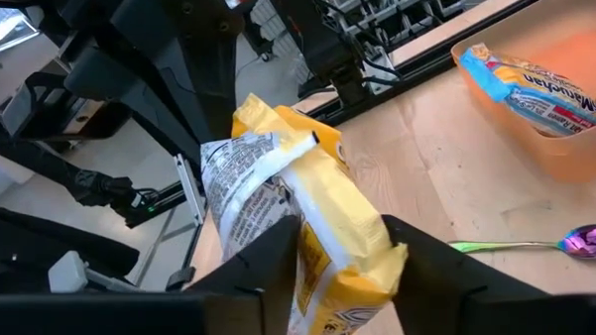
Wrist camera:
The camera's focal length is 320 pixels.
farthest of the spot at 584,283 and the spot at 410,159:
The spot at 410,159.
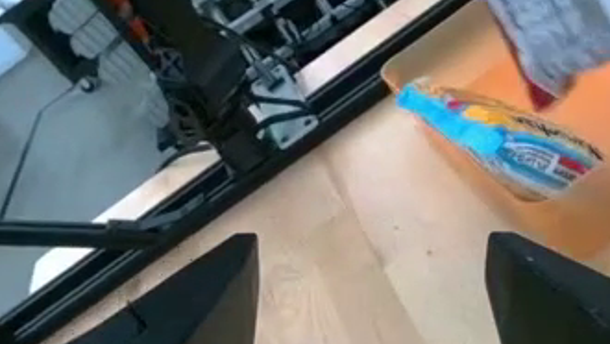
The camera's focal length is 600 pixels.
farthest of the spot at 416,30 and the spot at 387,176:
The spot at 416,30.
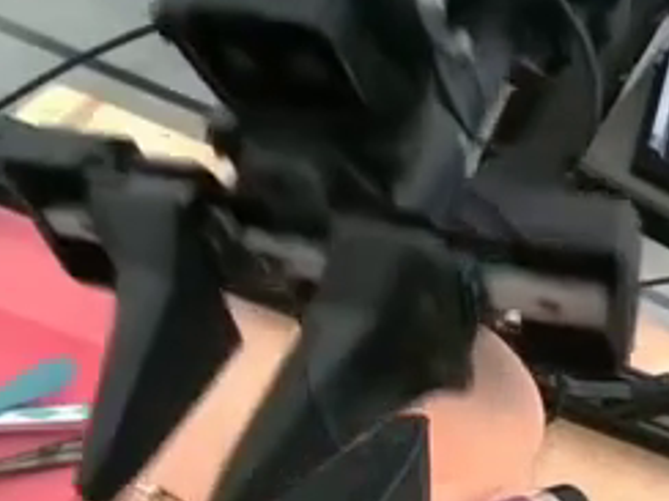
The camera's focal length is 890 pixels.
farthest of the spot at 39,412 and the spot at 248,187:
The spot at 39,412.
